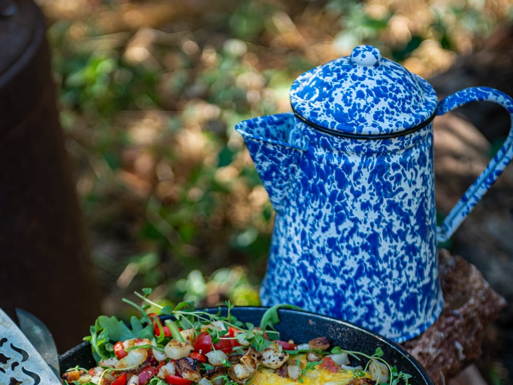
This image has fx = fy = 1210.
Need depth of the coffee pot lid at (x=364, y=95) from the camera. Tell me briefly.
In camera coordinates, the coffee pot lid at (x=364, y=95) has a depth of 38.8 in.
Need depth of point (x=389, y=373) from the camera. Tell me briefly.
In camera coordinates, point (x=389, y=373) has a depth of 38.5 in.
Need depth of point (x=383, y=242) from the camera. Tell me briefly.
In camera coordinates, point (x=383, y=242) has a depth of 40.6 in.
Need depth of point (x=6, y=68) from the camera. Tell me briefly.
In camera coordinates, point (x=6, y=68) has a depth of 50.0 in.
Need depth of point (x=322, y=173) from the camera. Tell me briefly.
In camera coordinates, point (x=322, y=173) has a depth of 40.0 in.
